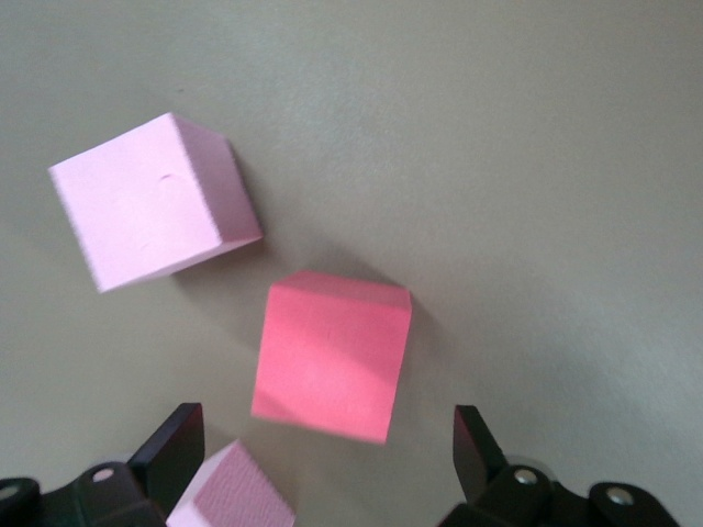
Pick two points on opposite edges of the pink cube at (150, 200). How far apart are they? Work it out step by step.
Real size: about 8.2 cm
Opposite edges: (75, 230), (235, 167)
Size in the image = sqrt((235 - 75)^2 + (230 - 167)^2) = 172 px
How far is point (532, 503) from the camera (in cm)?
9.5
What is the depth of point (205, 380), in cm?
25.4
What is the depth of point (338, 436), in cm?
25.0
